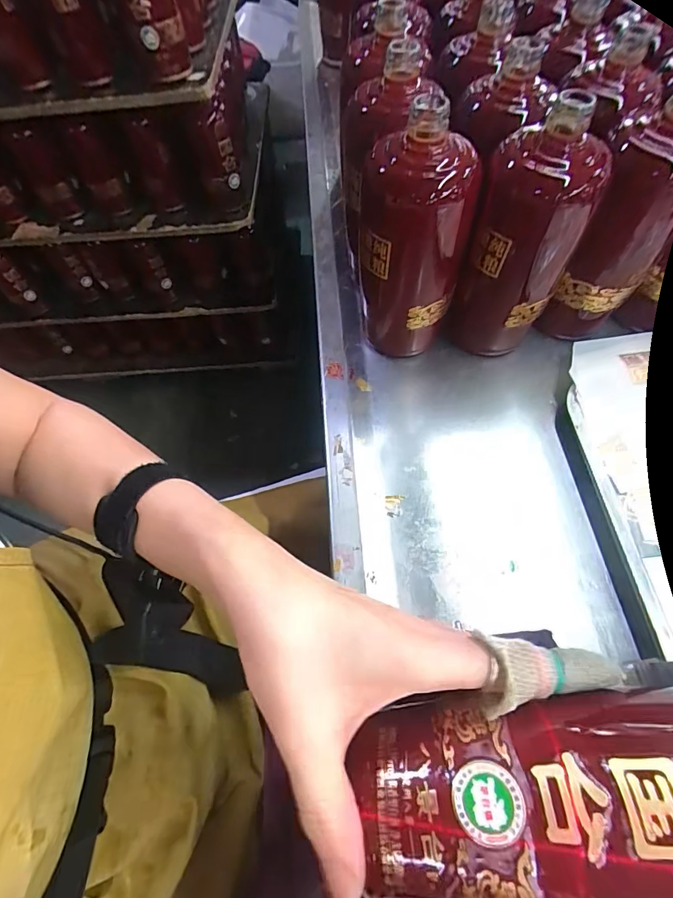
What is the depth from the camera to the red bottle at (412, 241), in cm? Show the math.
Opposite edges: (437, 92), (384, 355)
Real span parallel to the image plane ≈ 22.0 cm
Apparent span = sqrt((437 - 384)^2 + (355 - 92)^2) = 268 px
Focal length ≈ 430 px
Distance from the camera = focal length * real span / apparent span = 430 * 22.0 / 268 = 35.3 cm
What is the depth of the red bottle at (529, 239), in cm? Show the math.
Opposite edges: (587, 91), (459, 349)
Real span parallel to the image plane ≈ 22.7 cm
Apparent span = sqrt((587 - 459)^2 + (349 - 91)^2) = 288 px
Distance from the camera = focal length * real span / apparent span = 430 * 22.7 / 288 = 33.9 cm
